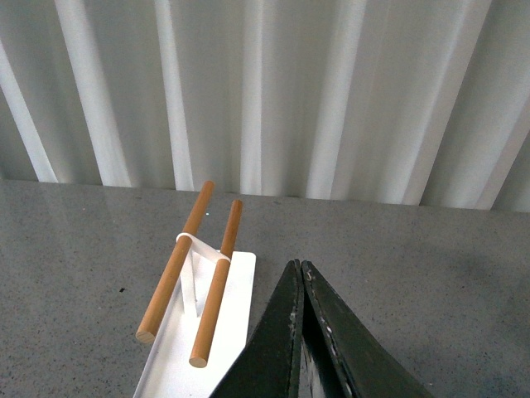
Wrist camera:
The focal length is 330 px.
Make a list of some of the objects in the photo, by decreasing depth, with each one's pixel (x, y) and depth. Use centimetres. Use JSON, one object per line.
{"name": "white curtain", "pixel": [411, 102], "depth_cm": 59.8}
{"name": "white rack", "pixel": [167, 372], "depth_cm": 36.0}
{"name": "brown wooden dowel", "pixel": [204, 336], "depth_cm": 27.4}
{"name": "brown wooden dowel", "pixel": [148, 328], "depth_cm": 24.6}

